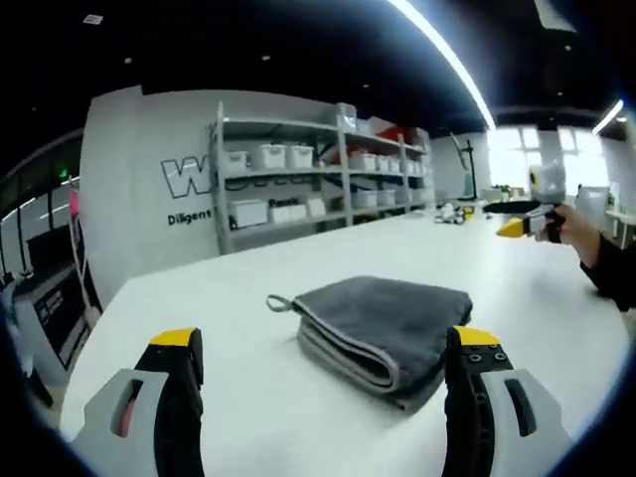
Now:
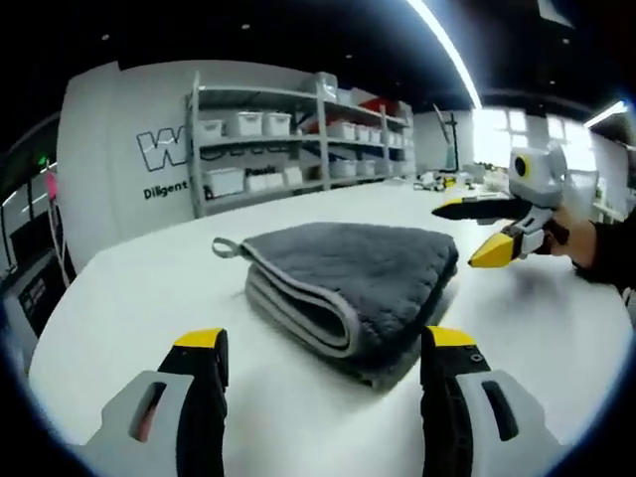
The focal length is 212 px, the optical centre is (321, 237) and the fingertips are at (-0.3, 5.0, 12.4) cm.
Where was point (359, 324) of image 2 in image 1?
[399, 370]
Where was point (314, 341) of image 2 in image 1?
[364, 381]
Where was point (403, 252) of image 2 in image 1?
[428, 311]
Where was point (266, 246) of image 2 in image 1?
[316, 303]
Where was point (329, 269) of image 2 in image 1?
[371, 326]
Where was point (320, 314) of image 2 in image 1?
[369, 363]
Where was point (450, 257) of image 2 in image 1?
[465, 310]
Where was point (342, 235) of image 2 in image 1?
[379, 291]
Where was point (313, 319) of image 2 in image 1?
[363, 366]
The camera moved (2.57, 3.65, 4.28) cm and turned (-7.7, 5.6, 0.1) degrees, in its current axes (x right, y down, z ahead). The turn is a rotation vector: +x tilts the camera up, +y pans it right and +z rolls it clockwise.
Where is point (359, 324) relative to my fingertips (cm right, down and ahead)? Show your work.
In image 1: (399, 370)
Lens distortion: too large to triangulate
Depth ≈ 10.1 cm
Right of the camera ≈ 1.9 cm
Down from the camera ≈ 4.4 cm
Offset = (right, down, depth) − fingertips = (1.9, 4.4, 10.1) − (-0.3, 5.0, 12.4) = (2.2, -0.6, -2.3) cm
Between the fingers? maybe
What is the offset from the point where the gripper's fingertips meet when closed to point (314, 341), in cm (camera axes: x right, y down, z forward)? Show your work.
In image 1: (364, 381)
Lens distortion: too large to triangulate
Depth ≈ 13.2 cm
Right of the camera ≈ -0.5 cm
Down from the camera ≈ 7.1 cm
Offset = (right, down, depth) − fingertips = (-0.5, 7.1, 13.2) − (-0.3, 5.0, 12.4) = (-0.2, 2.1, 0.8) cm
Between the fingers? no
